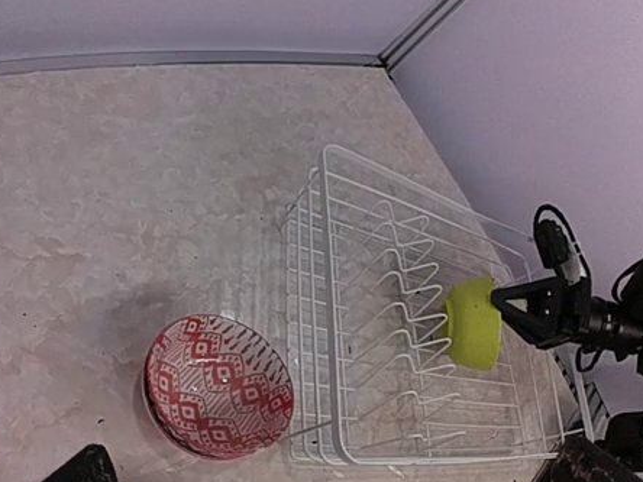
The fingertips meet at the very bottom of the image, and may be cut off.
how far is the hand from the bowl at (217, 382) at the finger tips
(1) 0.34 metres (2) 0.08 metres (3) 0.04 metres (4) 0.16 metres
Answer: 1
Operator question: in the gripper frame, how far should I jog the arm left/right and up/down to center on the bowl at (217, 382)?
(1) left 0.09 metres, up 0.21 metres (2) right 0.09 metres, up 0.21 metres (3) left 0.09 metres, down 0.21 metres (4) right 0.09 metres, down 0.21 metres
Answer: 3
